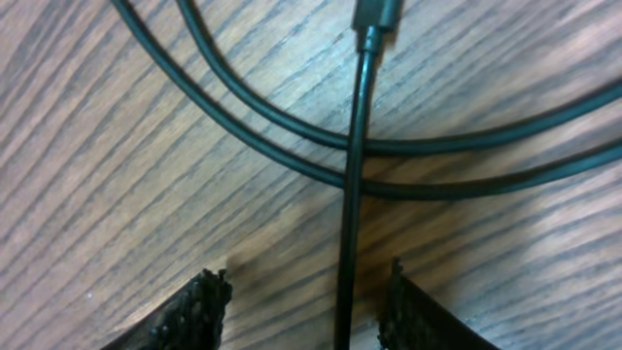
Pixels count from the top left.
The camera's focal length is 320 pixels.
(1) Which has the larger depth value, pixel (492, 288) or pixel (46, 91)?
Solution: Pixel (46, 91)
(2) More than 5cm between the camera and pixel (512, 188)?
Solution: Yes
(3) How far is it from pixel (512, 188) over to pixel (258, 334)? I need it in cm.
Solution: 9.3cm
